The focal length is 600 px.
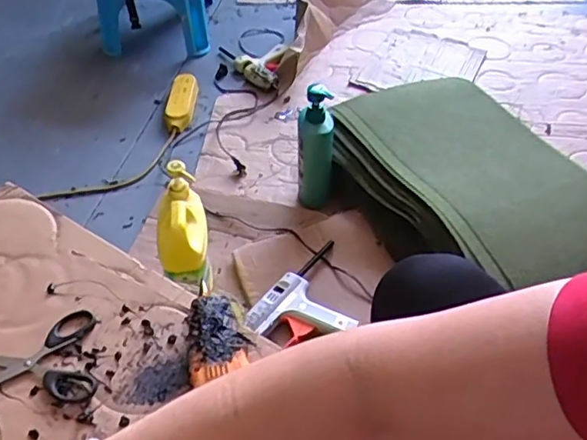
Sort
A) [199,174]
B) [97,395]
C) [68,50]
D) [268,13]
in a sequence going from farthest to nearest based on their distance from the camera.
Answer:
[268,13], [68,50], [199,174], [97,395]

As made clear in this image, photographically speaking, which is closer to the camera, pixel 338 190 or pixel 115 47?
pixel 338 190

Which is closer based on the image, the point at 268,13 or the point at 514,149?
the point at 514,149

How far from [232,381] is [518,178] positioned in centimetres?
79.3

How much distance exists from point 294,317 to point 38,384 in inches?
18.94

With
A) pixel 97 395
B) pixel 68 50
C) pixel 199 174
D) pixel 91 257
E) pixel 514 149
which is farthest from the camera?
pixel 68 50

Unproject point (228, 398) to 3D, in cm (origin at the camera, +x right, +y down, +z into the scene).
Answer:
(-3.8, 10.5, 35.0)

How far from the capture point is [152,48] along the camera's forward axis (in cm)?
150.4

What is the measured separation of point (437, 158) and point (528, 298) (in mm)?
784

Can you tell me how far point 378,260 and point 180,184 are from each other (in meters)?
0.38

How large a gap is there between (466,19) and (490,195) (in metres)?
0.88

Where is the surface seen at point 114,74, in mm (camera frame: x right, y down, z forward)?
(-458, -372, 1513)

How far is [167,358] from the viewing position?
0.58m

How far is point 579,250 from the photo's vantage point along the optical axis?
99.0cm

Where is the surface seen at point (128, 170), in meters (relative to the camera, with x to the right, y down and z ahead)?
(-0.351, -0.105, 1.259)

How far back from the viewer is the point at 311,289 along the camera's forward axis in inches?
40.25

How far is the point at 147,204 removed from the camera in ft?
3.79

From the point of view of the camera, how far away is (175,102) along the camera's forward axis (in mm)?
1348

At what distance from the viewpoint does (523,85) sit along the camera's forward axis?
4.900 ft

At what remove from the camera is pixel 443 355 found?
0.30 metres

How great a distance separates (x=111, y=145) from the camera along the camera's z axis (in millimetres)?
1271

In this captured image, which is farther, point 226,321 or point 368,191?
point 368,191

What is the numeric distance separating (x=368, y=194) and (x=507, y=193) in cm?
24.1
